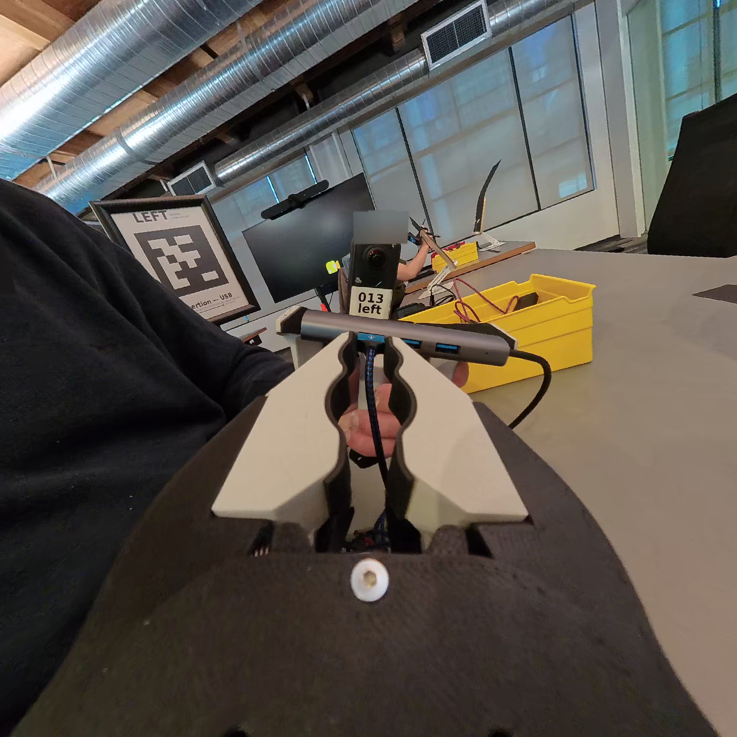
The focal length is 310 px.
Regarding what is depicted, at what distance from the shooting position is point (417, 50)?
360.7 centimetres

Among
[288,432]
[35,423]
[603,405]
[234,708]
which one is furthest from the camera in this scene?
[603,405]

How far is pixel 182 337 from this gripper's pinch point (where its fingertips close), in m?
0.349

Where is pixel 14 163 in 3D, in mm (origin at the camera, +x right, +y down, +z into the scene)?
(-3171, -1839, 2772)

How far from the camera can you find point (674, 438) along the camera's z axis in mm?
258

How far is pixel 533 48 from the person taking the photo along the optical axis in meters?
3.926

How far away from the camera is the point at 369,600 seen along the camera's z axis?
49 millimetres

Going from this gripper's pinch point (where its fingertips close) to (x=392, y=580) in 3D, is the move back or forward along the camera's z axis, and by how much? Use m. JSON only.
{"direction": "back", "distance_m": 0.103}

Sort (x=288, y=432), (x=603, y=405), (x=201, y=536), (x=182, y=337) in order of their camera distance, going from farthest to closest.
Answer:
1. (x=182, y=337)
2. (x=603, y=405)
3. (x=288, y=432)
4. (x=201, y=536)

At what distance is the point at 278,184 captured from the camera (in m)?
4.940

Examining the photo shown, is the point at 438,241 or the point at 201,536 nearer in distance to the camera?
the point at 201,536

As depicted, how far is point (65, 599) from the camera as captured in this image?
20.4 centimetres

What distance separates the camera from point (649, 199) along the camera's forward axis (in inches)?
157.32

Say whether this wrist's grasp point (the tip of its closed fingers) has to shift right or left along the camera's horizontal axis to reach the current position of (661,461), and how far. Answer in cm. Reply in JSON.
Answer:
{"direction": "right", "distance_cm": 23.1}

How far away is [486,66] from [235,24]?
314.9 cm

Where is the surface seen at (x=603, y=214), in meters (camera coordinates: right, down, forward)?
(3.337, -2.182, 4.389)

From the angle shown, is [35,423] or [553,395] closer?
[35,423]

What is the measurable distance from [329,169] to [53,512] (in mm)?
5295

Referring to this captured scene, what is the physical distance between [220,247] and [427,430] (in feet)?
2.921

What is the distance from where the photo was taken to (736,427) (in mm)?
247

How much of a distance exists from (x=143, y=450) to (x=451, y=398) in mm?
313

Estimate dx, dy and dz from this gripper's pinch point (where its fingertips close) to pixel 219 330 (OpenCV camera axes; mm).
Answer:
(-220, -41, 303)

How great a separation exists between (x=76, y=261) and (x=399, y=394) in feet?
1.294

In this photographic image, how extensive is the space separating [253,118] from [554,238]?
182.93 inches

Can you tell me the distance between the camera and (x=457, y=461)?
75 millimetres

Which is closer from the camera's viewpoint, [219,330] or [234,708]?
[234,708]

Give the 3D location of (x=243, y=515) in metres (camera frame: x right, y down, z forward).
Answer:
(-0.025, 0.030, 0.063)
